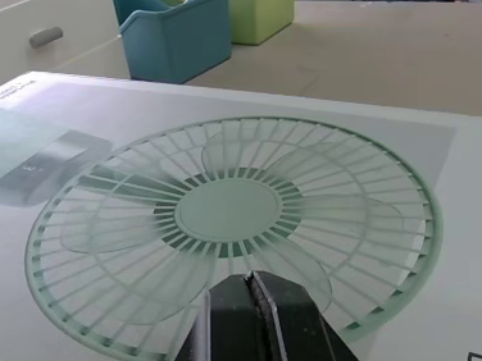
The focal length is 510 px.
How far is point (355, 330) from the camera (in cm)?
10.3
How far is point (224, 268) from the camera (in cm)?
12.2
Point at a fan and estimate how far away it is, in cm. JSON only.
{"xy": [309, 202], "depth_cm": 13.8}
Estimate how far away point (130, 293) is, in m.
0.12
